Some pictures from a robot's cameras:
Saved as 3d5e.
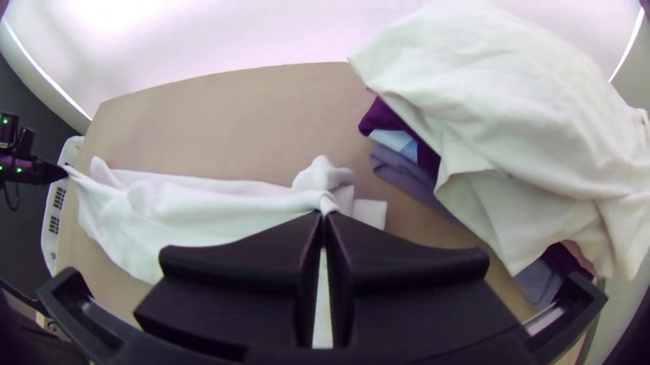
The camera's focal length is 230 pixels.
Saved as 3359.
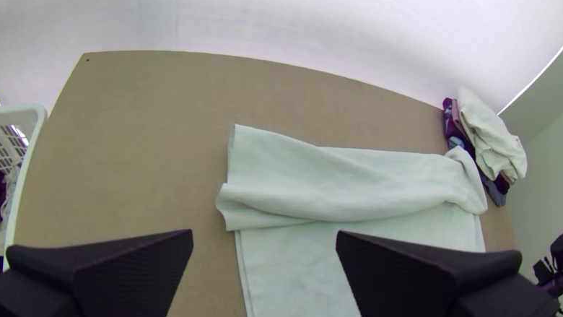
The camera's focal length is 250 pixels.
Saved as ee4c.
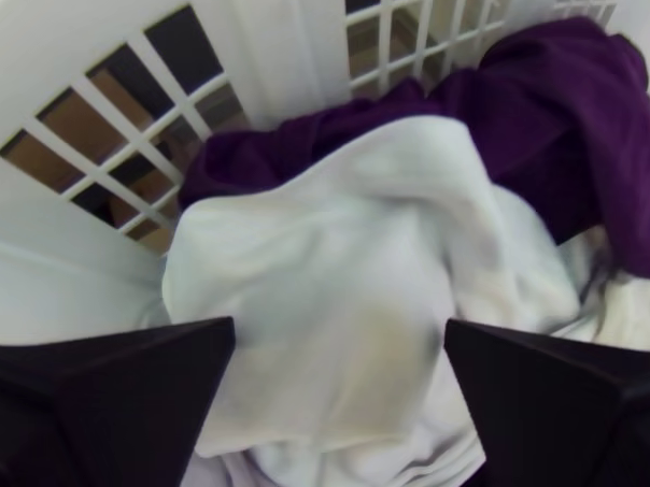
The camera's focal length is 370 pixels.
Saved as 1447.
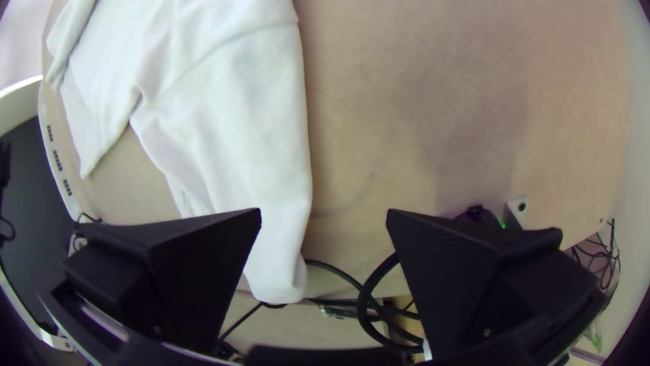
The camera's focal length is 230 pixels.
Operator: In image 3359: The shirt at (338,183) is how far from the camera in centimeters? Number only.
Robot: 35.9
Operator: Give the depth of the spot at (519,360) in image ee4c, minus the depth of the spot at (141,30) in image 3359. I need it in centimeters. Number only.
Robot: -32.2
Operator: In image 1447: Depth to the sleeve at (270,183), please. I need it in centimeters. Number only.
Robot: 16.1
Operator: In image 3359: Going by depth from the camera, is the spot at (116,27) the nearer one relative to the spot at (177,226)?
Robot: nope
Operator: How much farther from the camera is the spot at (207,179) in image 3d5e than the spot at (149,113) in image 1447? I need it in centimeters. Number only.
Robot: 8.9
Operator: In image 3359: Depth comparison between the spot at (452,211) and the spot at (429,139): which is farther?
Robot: spot at (429,139)
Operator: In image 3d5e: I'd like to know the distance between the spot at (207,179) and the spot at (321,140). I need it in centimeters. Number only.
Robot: 14.4
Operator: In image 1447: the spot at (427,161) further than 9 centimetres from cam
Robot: yep
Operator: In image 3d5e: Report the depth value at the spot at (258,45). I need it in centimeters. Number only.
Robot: 35.2
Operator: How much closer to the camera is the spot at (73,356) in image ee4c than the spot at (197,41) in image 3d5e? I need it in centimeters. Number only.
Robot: 29.5
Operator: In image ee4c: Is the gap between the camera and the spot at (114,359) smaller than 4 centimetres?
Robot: nope
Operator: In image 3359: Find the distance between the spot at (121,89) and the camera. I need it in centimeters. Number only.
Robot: 34.2
